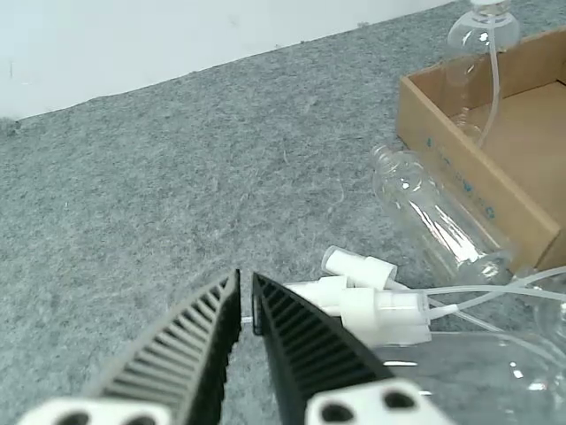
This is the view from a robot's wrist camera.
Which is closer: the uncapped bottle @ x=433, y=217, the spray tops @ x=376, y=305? the spray tops
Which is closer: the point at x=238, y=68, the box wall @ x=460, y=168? the box wall @ x=460, y=168
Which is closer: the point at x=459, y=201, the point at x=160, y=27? the point at x=459, y=201
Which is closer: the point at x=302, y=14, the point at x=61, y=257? the point at x=61, y=257
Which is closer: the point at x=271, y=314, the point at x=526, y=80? the point at x=271, y=314
